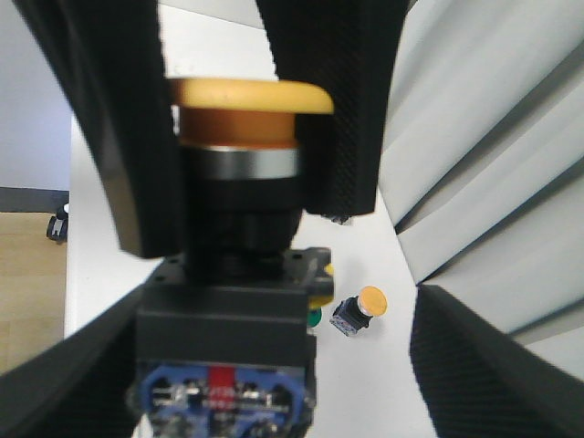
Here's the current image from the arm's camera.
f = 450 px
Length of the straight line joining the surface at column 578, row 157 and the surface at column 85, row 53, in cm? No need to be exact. Just about 52 cm.
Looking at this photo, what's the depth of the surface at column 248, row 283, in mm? 86 mm.
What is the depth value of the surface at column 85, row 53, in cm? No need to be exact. It's about 6 cm away.
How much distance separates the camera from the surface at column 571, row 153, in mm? That's 472 mm.
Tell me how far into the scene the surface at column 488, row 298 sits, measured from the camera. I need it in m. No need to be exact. Close to 0.57 m.
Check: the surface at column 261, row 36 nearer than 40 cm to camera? Nope
